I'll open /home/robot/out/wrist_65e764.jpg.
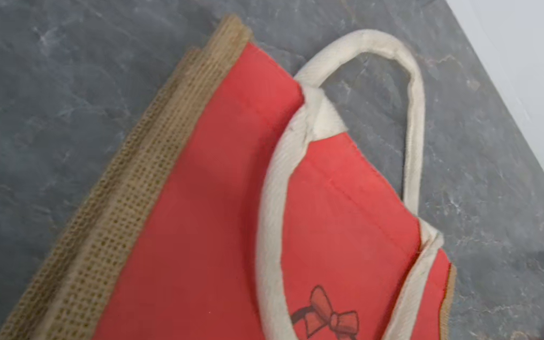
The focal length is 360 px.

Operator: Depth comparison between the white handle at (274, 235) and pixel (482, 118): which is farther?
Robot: pixel (482, 118)
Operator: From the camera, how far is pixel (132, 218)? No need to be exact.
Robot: approximately 150 mm
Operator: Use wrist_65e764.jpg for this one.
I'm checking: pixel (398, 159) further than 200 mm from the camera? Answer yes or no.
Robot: yes
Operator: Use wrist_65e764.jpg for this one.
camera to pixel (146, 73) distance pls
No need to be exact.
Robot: approximately 196 mm
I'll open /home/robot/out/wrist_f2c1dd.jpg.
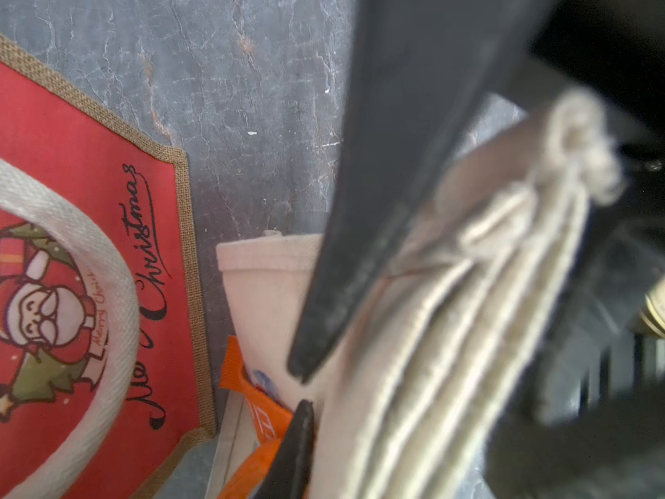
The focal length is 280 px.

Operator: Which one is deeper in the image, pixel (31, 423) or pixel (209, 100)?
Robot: pixel (209, 100)
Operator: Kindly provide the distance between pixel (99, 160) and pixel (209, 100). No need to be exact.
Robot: approximately 123 mm
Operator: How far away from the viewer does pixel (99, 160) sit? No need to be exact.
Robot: approximately 192 mm
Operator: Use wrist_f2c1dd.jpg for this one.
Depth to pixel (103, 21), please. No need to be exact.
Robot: approximately 287 mm
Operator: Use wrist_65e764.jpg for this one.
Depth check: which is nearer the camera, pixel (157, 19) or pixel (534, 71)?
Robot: pixel (157, 19)
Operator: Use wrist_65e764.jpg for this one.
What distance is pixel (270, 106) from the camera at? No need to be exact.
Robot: approximately 204 mm
